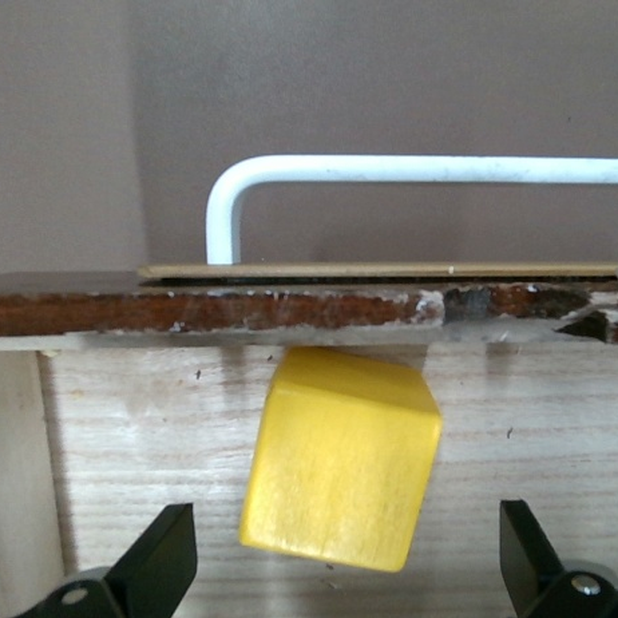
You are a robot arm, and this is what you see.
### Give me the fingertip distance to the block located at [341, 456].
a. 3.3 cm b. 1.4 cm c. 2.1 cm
a

